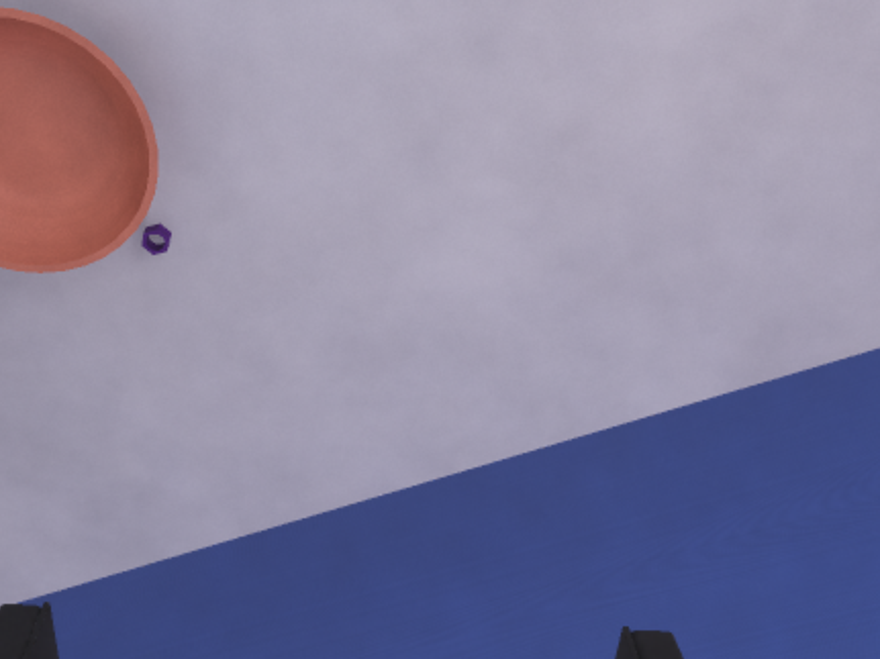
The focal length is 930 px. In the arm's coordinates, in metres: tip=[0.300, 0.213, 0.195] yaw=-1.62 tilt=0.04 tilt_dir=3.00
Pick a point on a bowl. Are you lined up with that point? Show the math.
Bowl: pixel (15, 139)
Spot straight below the gripper: (353, 115)
Gap right in the picture ≈ -0.117 m
Gap up in the picture ≈ -0.012 m
Picture right, in the arm's axes = (cos(yaw), sin(yaw)) = (cos(-1.62), sin(-1.62)) = (-0.049, -0.999)
Picture up, in the arm's axes = (-sin(yaw), cos(yaw)) = (0.999, -0.049)
Move = gap right × picture right + gap up × picture up = -0.117 × (-0.049, -0.999) + (-0.012) × (0.999, -0.049) = (-0.006, 0.117) m
Target = tip + move = (0.300, 0.213) + (-0.006, 0.117) = (0.294, 0.330) m
Distance to move = √((-0.006)² + 0.117²) = 0.117 m
Lined up (within 0.02 m)? 0.117 ≥ 0.02, so no
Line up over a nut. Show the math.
Nut: pixel (154, 245)
Spot straight below the gripper: (353, 115)
Gap right in the picture ≈ -0.071 m
Gap up in the picture ≈ -0.054 m
Picture right, in the arm's axes = (cos(yaw), sin(yaw)) = (cos(-1.62), sin(-1.62)) = (-0.049, -0.999)
Picture up, in the arm's axes = (-sin(yaw), cos(yaw)) = (0.999, -0.049)
Move = gap right × picture right + gap up × picture up = -0.071 × (-0.049, -0.999) + (-0.054) × (0.999, -0.049) = (-0.050, 0.074) m
Target = tip + move = (0.300, 0.213) + (-0.050, 0.074) = (0.250, 0.287) m
Distance to move = √((-0.050)² + 0.074²) = 0.089 m
Lined up before moving (within 0.02 m)? 0.089 ≥ 0.02, so no
